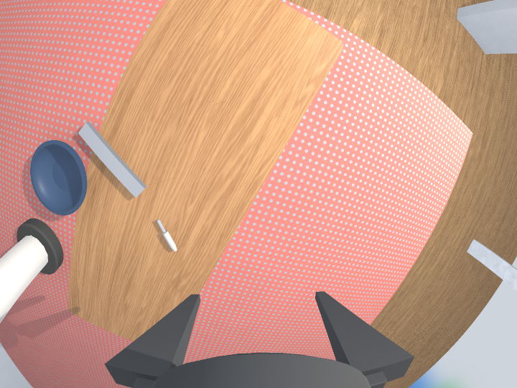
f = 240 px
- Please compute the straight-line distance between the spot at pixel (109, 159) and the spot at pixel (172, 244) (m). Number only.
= 0.127
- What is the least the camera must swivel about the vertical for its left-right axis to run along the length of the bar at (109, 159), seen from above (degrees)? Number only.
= 51
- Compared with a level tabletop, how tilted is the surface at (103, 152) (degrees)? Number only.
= 0
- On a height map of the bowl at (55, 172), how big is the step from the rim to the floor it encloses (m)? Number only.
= 0.021
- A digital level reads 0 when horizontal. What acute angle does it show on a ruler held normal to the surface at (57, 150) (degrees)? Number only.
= 57
